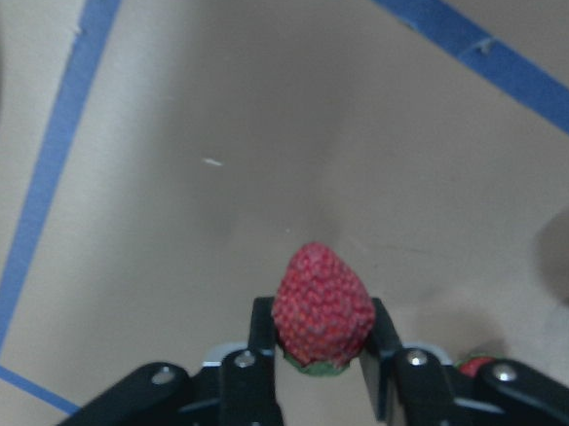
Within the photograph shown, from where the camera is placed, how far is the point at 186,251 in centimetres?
17.3

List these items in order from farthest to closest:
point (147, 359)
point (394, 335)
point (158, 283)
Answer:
point (147, 359), point (158, 283), point (394, 335)

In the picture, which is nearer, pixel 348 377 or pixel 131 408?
pixel 131 408

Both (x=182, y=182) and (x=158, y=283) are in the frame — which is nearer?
(x=182, y=182)

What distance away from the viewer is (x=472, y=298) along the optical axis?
0.16 m

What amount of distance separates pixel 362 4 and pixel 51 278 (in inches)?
6.29

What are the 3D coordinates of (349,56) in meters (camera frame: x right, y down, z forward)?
(0.019, -0.046, 0.133)

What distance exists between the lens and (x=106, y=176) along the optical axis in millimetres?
164

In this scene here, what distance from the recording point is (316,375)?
13.4 centimetres

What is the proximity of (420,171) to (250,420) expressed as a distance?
95 mm

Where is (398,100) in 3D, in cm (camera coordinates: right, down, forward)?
(3.4, -3.4, 13.7)

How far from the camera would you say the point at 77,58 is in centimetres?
14.5

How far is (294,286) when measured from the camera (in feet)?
0.46

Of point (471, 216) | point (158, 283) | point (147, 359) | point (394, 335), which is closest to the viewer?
point (394, 335)

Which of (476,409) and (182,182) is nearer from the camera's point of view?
(476,409)

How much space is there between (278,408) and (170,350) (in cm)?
12.5

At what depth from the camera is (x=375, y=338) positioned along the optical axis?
5.07 inches

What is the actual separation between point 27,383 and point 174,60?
0.18 m

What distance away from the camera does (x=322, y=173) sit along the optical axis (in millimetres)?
151

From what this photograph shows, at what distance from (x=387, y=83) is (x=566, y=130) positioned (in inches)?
2.14

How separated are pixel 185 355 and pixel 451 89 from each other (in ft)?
0.49

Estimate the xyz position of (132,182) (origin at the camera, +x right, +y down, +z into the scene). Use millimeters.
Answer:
(-54, -11, 163)

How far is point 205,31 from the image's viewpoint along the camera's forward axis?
13.6 cm
